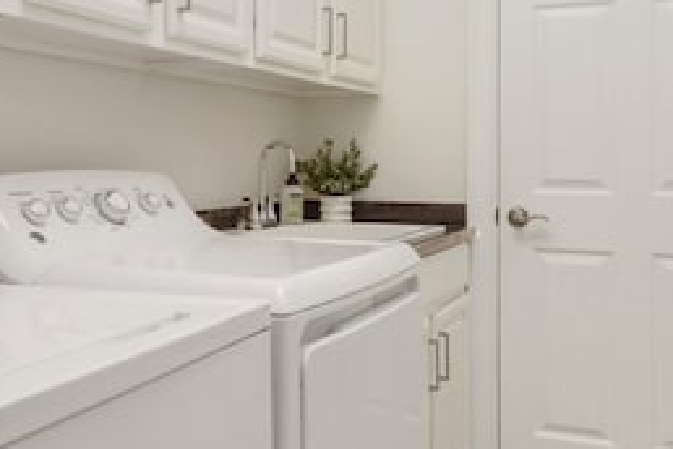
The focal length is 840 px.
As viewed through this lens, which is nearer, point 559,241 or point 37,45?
point 37,45

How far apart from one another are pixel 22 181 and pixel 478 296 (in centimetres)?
175

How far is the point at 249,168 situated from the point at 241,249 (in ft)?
3.29

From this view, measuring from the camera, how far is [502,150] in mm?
2886

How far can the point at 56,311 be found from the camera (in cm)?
109

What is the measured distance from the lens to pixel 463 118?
293cm

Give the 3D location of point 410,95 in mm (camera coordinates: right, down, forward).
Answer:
(260, -461, 3005)

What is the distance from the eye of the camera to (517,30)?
284cm

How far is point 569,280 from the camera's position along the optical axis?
2817 millimetres

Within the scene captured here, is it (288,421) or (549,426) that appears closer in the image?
(288,421)

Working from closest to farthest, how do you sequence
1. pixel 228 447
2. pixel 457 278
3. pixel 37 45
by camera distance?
pixel 228 447 < pixel 37 45 < pixel 457 278

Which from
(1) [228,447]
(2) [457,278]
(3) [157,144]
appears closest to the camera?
(1) [228,447]

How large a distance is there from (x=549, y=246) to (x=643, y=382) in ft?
1.69

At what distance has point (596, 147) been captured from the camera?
2.76 metres

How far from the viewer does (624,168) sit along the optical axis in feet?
8.94

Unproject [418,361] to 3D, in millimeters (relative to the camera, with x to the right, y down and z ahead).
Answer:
(170, 286, 1792)

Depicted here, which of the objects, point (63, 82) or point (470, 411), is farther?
point (470, 411)

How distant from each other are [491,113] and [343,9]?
64 centimetres

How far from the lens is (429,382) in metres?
2.42

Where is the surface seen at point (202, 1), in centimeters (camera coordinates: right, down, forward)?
(-30, -49, 182)

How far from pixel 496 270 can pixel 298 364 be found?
1.79 meters

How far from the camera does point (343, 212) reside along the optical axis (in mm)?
2926

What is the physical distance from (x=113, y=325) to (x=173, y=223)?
93 cm
